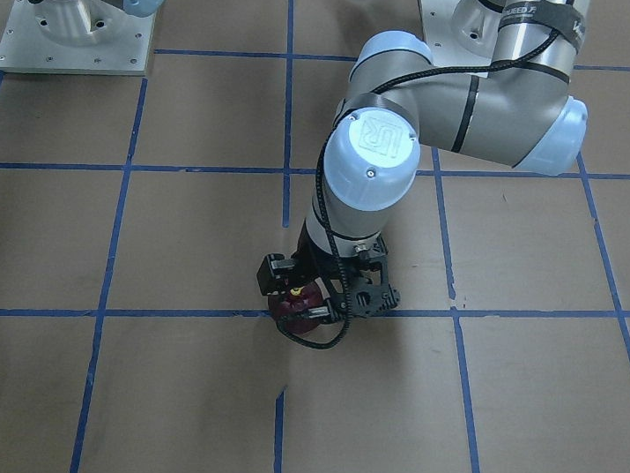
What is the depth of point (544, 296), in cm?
88.5
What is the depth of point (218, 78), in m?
1.053
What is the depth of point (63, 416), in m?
0.771
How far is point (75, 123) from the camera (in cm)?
99.5
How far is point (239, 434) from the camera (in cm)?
77.0
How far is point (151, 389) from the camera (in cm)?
79.5
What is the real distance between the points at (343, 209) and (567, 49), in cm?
25.3
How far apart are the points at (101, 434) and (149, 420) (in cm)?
6.0
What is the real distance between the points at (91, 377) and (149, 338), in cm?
8.6
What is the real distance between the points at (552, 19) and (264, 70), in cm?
62.4
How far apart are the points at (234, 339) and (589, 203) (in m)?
0.586
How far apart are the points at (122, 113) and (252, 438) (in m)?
0.568
